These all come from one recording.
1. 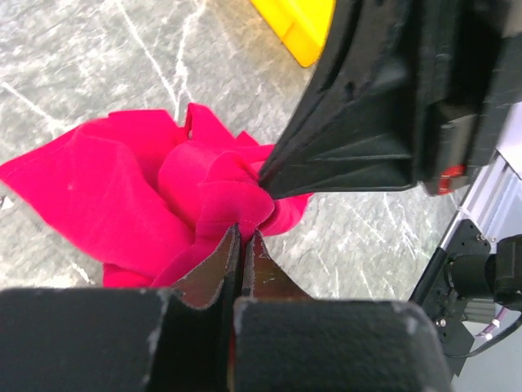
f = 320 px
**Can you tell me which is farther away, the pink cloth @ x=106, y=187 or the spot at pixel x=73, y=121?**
The spot at pixel x=73, y=121

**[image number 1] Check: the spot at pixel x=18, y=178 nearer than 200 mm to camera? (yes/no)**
No

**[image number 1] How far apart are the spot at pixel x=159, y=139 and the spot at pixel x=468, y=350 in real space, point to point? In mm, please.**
519 mm

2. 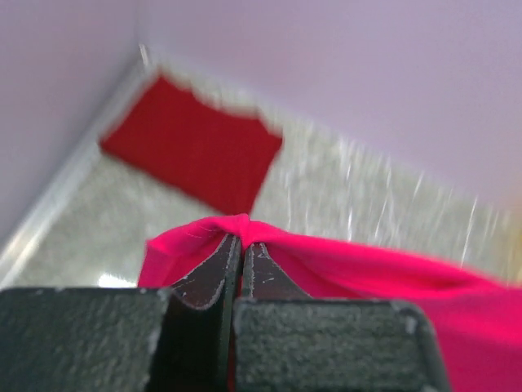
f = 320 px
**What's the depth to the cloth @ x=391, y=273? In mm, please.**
154 mm

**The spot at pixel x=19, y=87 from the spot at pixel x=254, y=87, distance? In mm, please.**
412 mm

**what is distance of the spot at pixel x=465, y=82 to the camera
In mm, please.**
534 mm

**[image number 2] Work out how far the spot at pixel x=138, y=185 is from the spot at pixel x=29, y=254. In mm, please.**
177 mm

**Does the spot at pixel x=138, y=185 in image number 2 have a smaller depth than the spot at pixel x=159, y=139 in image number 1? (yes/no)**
No

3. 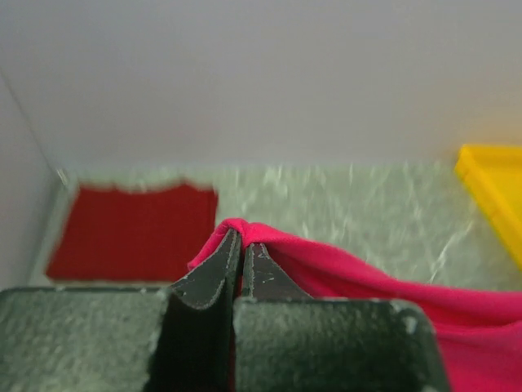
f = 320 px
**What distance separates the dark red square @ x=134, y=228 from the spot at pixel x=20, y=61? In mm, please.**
328 mm

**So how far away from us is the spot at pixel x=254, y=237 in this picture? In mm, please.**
129 mm

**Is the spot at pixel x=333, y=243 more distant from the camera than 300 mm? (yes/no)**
Yes

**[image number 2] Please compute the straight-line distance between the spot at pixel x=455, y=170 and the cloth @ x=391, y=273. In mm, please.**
668 mm

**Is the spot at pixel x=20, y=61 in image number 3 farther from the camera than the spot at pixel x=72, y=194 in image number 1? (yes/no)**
Yes

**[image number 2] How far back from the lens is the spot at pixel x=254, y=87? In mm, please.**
667 mm

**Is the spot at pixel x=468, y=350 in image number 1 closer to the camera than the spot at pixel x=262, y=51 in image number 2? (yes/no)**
Yes

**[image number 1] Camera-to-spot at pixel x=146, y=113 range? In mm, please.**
348 mm

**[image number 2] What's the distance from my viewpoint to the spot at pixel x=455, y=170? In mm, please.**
701 mm

